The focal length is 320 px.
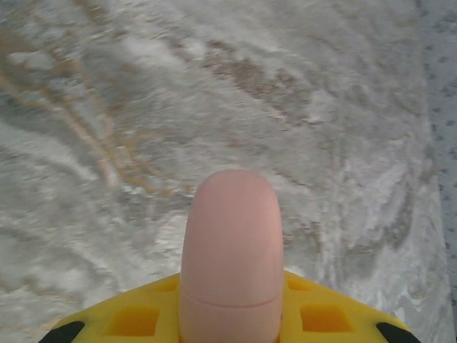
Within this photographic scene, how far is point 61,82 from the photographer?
143 mm

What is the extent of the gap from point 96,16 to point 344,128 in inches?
10.32

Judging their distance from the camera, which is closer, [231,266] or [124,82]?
[231,266]

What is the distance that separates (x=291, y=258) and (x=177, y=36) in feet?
0.613

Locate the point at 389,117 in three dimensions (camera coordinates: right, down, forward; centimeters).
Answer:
(21.5, -7.2, 42.5)

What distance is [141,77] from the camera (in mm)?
172

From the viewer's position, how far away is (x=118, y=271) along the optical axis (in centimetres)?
15.7

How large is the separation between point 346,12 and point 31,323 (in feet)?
1.297

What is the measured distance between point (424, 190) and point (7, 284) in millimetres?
559

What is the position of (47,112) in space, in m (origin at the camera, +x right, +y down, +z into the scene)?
(-0.081, -0.027, 0.138)

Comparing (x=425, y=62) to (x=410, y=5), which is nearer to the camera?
(x=410, y=5)

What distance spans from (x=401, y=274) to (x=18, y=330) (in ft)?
1.441

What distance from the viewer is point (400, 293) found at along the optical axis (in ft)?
1.372

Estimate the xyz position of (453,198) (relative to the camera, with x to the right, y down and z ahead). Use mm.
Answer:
(419, 49, 593)

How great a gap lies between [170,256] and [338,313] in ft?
0.419

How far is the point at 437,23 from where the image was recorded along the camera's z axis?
0.576 m

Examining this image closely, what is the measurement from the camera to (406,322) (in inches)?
16.78

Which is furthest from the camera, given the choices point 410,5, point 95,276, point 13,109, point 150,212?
point 410,5

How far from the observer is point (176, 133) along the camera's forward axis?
186 millimetres

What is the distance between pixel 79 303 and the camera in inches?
5.63

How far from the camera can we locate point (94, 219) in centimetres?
15.0

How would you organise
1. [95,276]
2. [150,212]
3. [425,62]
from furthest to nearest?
[425,62]
[150,212]
[95,276]

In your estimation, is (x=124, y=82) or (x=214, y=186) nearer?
(x=214, y=186)
